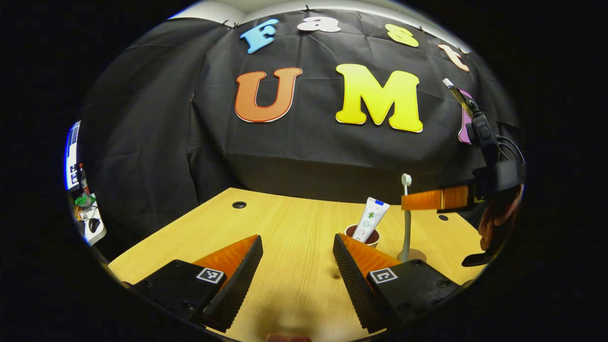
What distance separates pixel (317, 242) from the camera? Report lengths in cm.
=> 33.3 centimeters
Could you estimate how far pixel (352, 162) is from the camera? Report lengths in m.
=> 0.530 meters
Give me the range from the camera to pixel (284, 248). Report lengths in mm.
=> 306 millimeters
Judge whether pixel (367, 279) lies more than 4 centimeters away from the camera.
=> Yes
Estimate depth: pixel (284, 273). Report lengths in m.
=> 0.231 meters
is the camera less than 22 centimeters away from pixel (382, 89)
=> No
